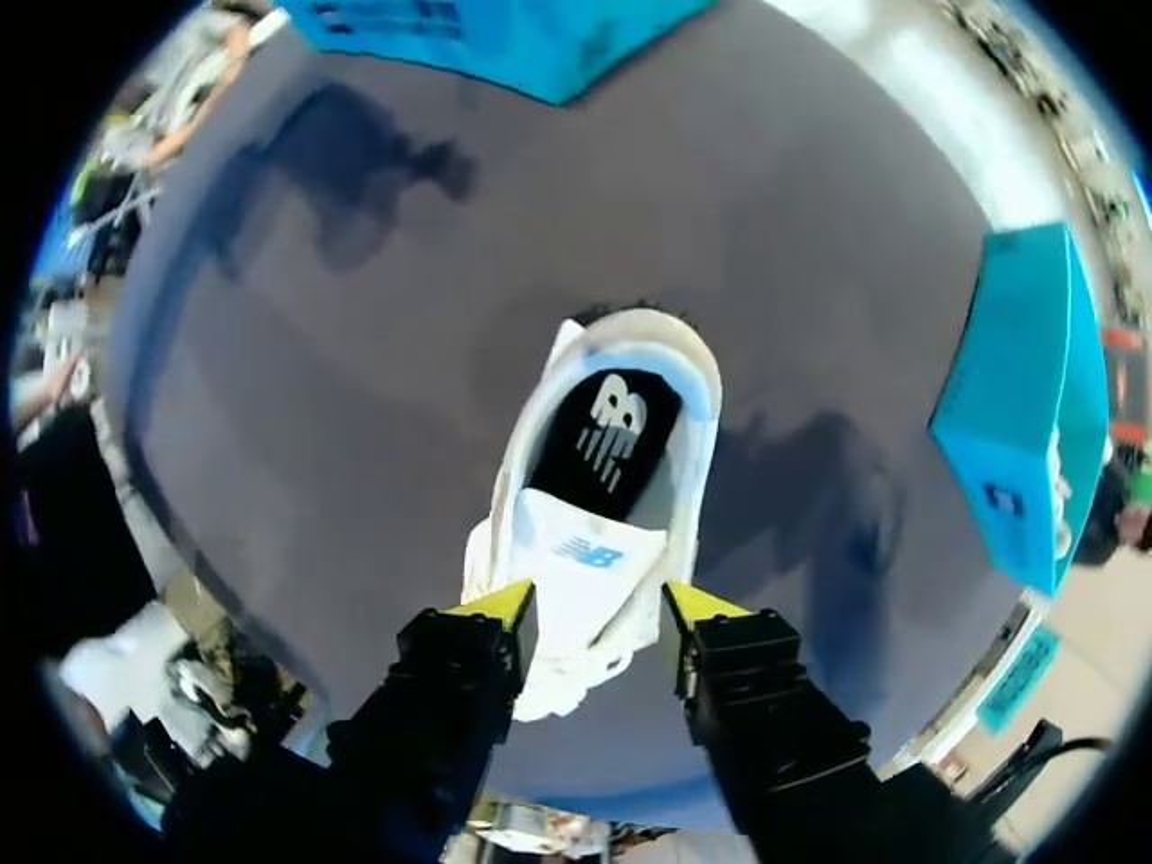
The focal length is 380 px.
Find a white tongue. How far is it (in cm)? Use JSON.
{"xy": [585, 558], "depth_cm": 15.4}
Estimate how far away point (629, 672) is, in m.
0.281
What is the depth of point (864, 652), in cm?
30.4
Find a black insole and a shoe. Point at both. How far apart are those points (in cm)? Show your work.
Black insole: pixel (602, 450), depth ≈ 20.2 cm
Shoe: pixel (598, 495), depth ≈ 20.6 cm
Offset across the image ≈ 2.5 cm
Depth offset = 20.6 − 20.2 = 0.4 cm
Straight-line distance = √(offset across the image² + depth offset²) = √(2.5² + 0.4²) = 2.5 cm
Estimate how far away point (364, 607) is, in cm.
25.9
